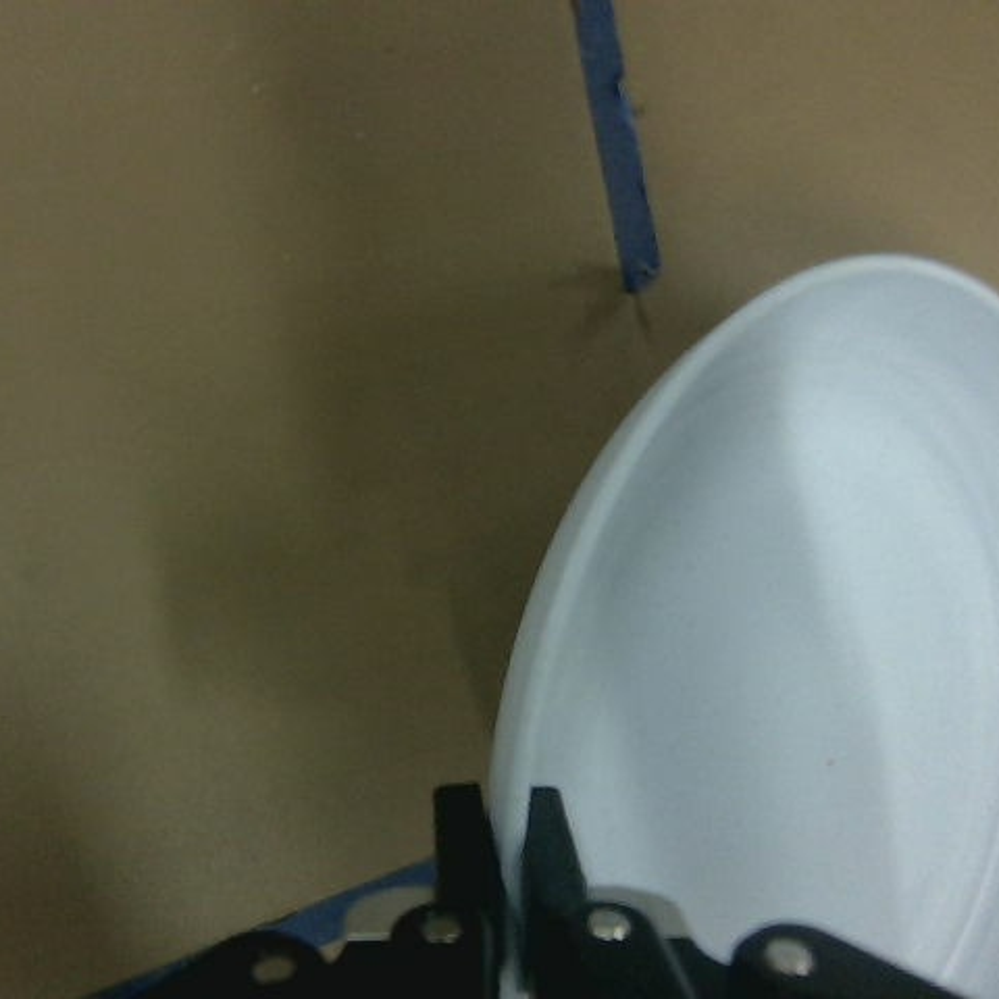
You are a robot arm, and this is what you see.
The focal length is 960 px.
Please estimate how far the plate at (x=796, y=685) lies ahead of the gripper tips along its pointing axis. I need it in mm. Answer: Around 61 millimeters
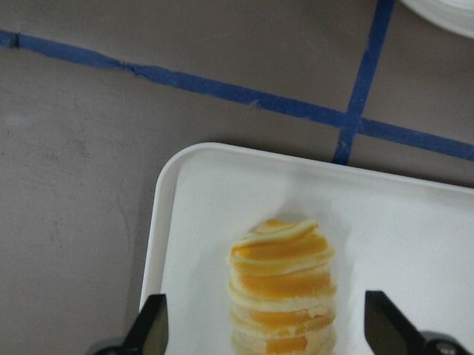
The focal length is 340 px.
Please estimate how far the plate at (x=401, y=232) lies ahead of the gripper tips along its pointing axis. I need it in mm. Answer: Around 70 millimeters
